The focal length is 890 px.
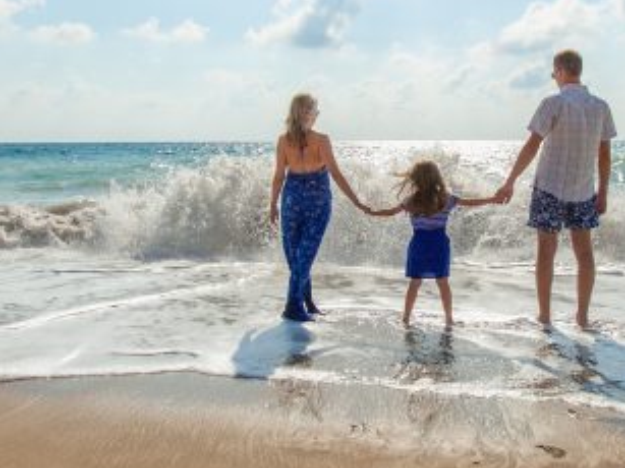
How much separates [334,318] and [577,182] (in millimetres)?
1936

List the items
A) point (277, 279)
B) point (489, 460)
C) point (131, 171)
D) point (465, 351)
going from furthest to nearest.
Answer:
point (131, 171), point (277, 279), point (465, 351), point (489, 460)

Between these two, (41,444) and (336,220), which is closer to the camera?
(41,444)

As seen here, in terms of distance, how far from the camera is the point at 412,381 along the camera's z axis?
4.51m

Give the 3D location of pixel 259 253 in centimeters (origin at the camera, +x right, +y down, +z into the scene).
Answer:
(-62, 24, 1127)

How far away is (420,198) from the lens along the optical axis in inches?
235

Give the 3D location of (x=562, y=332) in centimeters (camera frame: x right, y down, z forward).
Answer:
(164, 65, 570)

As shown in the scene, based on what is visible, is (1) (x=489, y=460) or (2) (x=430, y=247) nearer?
(1) (x=489, y=460)

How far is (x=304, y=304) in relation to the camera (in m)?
6.44

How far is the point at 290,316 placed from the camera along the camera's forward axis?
20.7 ft

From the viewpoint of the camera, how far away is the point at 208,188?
468 inches

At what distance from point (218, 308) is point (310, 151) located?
1.39 m

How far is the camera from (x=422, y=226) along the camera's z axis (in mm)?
6075

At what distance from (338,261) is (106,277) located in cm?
290

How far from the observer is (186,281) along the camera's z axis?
836 cm

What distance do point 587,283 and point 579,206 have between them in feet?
1.88

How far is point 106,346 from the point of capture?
5.50 meters

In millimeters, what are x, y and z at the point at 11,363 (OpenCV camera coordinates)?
(-1599, 695, 5108)

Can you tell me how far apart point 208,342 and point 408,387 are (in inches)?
62.8

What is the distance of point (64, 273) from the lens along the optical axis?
9008mm

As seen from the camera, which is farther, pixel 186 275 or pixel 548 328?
pixel 186 275

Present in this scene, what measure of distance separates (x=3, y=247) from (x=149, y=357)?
734cm

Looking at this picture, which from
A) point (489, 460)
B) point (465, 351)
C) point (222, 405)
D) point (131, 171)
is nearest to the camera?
point (489, 460)
